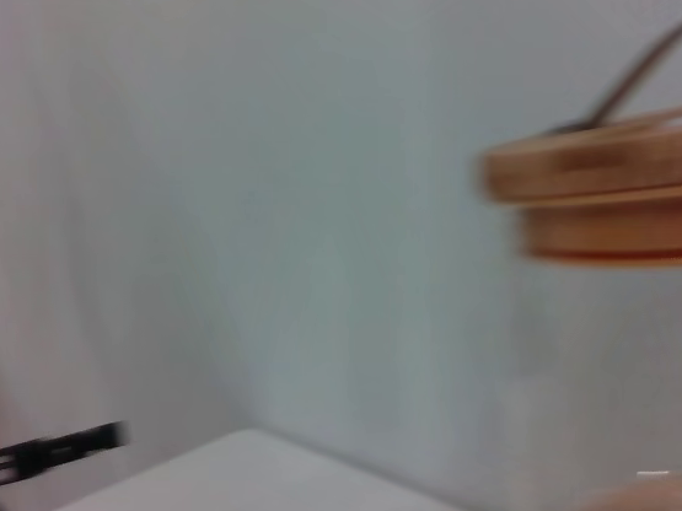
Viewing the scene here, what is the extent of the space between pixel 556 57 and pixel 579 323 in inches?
7.06

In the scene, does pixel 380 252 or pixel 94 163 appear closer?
pixel 380 252

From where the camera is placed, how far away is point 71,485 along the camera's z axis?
1.530 meters

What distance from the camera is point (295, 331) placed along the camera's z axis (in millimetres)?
790

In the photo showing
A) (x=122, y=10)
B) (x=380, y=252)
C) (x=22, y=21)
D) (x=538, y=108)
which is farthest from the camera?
(x=22, y=21)

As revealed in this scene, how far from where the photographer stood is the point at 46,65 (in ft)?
3.730

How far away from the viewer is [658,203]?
0.188m

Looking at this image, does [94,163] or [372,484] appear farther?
[94,163]

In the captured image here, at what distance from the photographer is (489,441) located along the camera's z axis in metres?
0.614

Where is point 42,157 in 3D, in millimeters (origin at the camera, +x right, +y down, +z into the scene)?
(-492, -161, 1233)

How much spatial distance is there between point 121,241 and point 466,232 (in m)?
0.645

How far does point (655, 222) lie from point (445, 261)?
41.5 centimetres

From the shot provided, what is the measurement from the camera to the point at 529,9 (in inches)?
19.43

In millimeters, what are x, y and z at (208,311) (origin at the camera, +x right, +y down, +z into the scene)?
(-165, 70, 924)

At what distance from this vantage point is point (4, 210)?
1.452m

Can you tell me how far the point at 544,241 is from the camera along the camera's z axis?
0.215m

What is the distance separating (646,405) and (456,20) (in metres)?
0.297

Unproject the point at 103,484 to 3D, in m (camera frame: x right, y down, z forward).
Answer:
(-0.434, 0.420, 1.365)

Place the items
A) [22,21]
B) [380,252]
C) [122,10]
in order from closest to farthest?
[380,252] < [122,10] < [22,21]

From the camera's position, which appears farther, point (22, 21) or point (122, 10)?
point (22, 21)

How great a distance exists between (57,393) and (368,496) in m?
0.967

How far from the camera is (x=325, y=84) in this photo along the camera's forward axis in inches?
26.18

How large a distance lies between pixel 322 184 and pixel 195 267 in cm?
28.9
